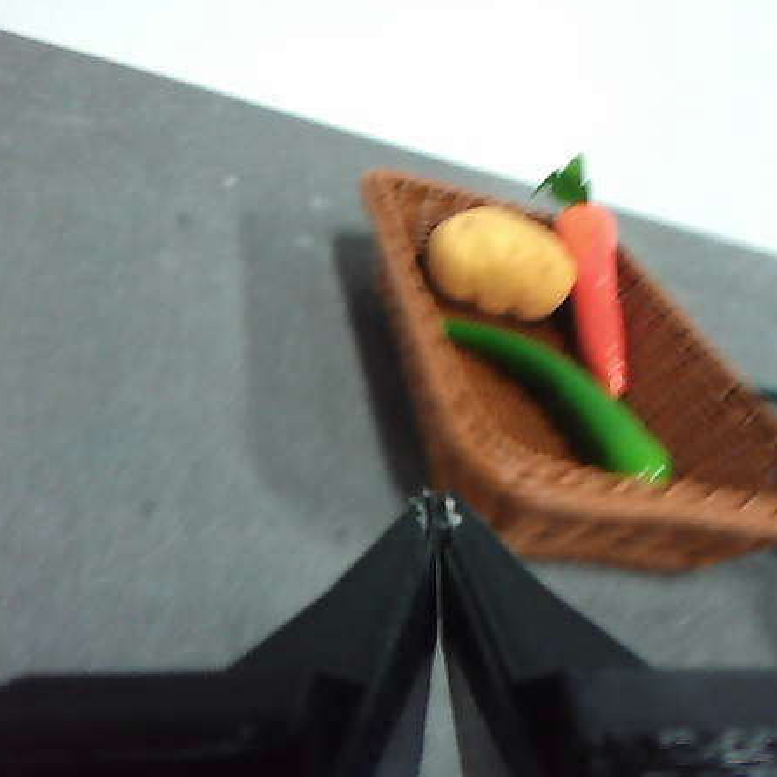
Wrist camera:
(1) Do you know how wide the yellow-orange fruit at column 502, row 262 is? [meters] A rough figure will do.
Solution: Around 0.09 meters, I'd say.
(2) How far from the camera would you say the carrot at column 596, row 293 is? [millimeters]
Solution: Close to 480 millimeters.
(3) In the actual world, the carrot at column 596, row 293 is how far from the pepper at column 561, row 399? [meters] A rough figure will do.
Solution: That's roughly 0.11 meters.
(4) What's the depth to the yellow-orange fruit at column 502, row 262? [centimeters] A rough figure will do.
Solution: Somewhere near 45 centimeters.
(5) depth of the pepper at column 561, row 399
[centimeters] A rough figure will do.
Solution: About 40 centimeters.
